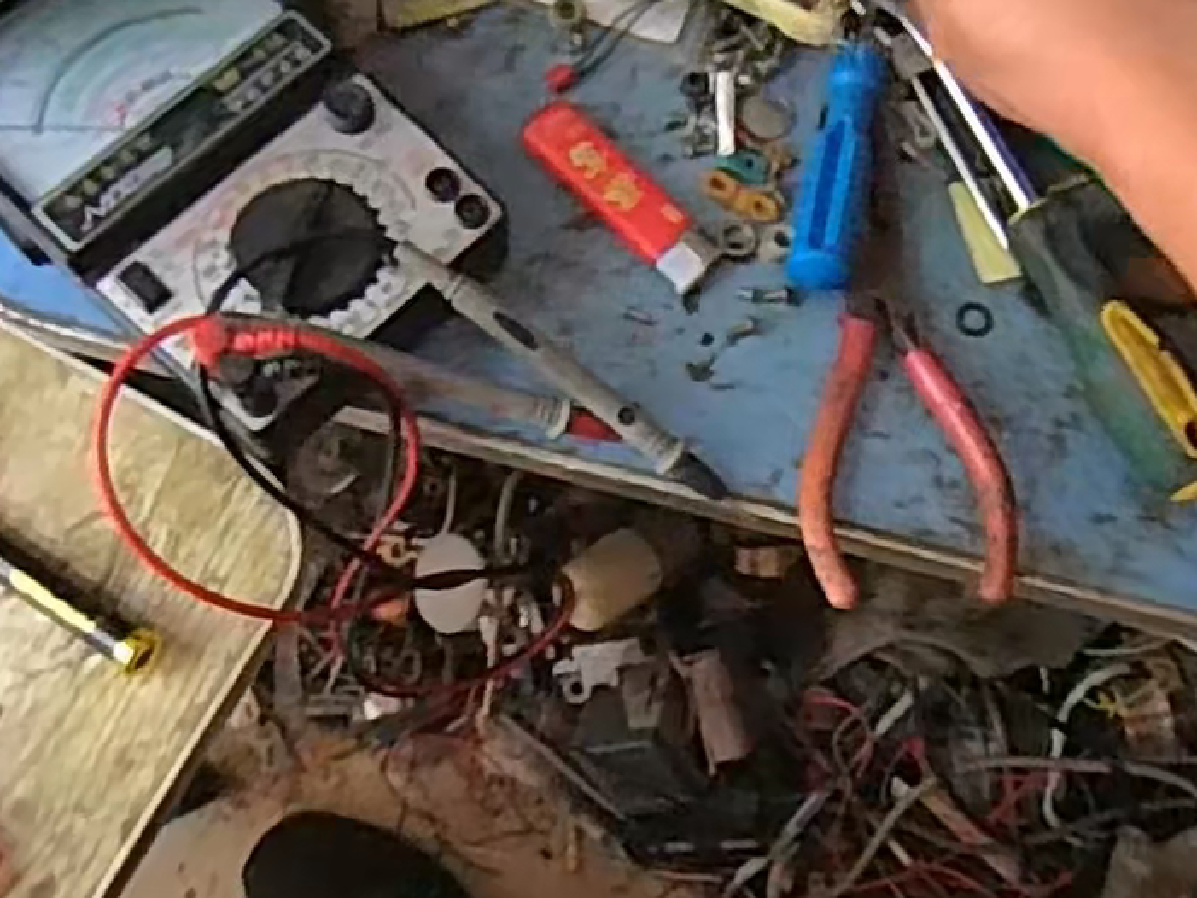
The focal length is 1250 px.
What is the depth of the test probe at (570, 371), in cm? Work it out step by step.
Edges: (395, 240), (718, 500)
Actual size ≈ 13.2 cm
Size in pixels = √((718 - 395)² + (500 - 240)²) = 415 px
Distance from the camera = focal length · actual size / size in pixels = 1250 · 13.2 / 415 = 39.8 cm
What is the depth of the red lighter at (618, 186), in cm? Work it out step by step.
Edges: (536, 111), (705, 280)
Actual size ≈ 8.4 cm
Size in pixels = √((705 - 536)² + (280 - 111)²) = 239 px
Distance from the camera = focal length · actual size / size in pixels = 1250 · 8.4 / 239 = 43.9 cm
